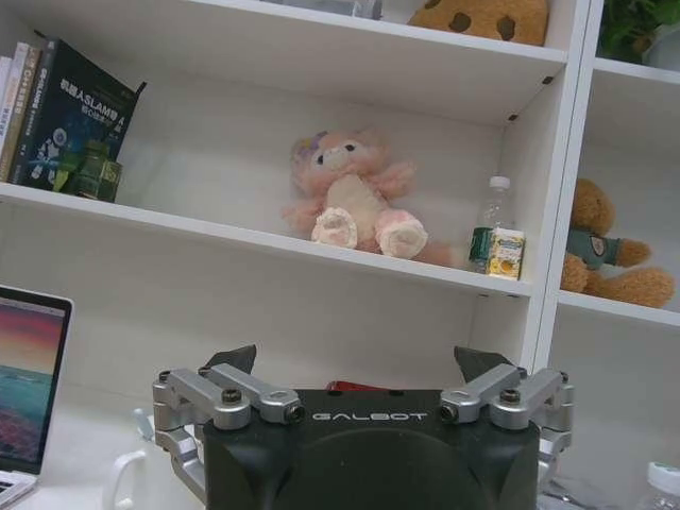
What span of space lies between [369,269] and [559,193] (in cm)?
29.7

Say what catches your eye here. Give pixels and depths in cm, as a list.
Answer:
- laptop (24, 379): 47.1 cm

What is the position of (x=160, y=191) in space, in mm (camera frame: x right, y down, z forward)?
(-356, -136, 846)

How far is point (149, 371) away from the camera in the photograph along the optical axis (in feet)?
2.69

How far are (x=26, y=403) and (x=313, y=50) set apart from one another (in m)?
0.64

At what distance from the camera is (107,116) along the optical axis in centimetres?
80.6

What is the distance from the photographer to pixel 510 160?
0.77m

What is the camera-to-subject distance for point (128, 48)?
81.0 cm

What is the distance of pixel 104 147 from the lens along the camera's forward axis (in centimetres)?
74.4

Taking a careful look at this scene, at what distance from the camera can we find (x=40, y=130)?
681 millimetres

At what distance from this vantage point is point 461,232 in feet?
2.71

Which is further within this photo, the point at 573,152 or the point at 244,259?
the point at 244,259

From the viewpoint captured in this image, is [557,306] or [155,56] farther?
[155,56]

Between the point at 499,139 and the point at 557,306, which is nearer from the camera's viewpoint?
the point at 557,306

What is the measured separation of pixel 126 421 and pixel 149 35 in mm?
683

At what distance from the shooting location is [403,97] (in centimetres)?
78.7

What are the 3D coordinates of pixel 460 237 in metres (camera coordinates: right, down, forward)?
(0.249, -0.041, 0.825)

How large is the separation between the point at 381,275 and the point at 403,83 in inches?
13.68
